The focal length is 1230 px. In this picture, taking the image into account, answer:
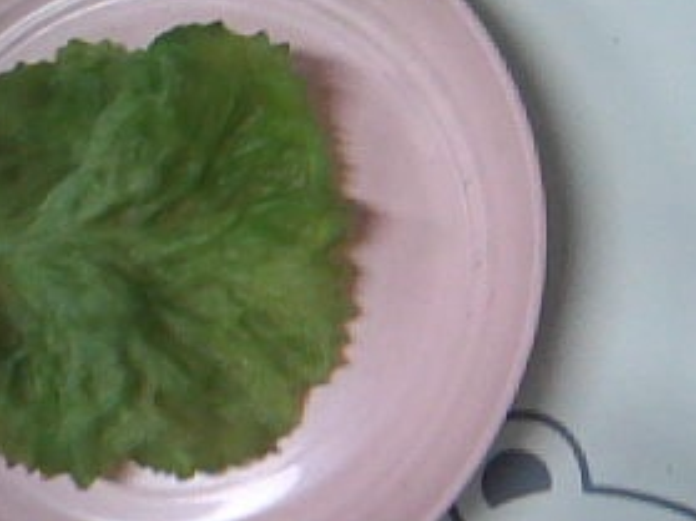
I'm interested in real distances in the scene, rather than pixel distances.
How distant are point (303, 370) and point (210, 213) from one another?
4.4cm

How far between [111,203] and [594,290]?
0.117m

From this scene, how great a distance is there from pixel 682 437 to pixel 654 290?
35 millimetres

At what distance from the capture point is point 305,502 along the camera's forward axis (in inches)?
11.45

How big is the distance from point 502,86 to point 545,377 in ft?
0.226

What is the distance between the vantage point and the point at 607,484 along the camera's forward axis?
27.9 cm

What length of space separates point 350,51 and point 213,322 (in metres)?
0.076

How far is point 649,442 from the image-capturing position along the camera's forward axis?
0.913 feet

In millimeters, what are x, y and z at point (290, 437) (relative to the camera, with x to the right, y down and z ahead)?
(-14, 43, 297)

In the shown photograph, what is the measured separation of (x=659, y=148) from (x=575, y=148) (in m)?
0.020

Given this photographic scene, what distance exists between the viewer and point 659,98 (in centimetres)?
29.5

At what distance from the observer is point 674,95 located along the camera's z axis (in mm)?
294

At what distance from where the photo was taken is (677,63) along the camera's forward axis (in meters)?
0.296

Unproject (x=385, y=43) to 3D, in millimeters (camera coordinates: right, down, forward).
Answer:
(10, -54, 309)

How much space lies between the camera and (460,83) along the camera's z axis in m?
0.297

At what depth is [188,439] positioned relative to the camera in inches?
11.69

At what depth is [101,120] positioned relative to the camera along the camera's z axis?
1.016ft

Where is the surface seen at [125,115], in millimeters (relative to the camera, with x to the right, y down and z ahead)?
(-52, -34, 304)
